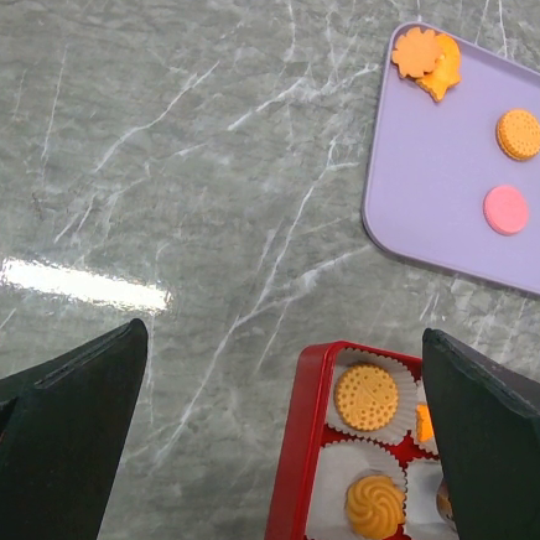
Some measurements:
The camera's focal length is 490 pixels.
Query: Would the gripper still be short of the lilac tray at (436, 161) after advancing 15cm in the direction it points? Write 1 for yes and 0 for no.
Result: 1
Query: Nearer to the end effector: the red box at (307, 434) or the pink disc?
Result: red box
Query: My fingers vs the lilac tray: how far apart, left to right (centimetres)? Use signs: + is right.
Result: 12.1
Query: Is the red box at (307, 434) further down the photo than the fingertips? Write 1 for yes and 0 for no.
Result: 1
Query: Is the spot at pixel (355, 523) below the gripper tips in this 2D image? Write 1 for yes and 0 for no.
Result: 1
